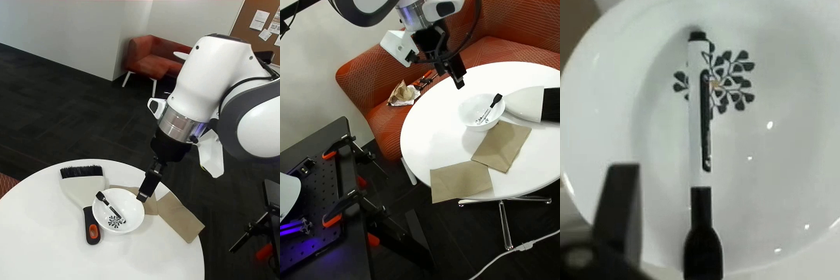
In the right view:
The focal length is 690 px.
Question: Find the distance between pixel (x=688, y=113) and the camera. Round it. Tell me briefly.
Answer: Close to 0.35 m.

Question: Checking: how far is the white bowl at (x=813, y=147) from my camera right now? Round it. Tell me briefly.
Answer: The camera is 0.34 m from the white bowl at (x=813, y=147).

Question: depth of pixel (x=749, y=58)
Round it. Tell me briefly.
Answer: 0.34 m.

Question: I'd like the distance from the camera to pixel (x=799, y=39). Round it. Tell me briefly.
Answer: Looks like 0.32 m.

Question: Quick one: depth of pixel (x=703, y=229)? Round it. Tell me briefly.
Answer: I'd estimate 0.31 m.

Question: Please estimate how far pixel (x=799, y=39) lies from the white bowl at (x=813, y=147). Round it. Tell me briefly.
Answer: About 0.05 m.

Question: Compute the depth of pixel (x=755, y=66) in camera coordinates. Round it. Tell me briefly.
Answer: Its depth is about 0.34 m.

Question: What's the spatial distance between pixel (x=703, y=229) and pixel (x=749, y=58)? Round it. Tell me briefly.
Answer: Somewhere around 0.09 m.

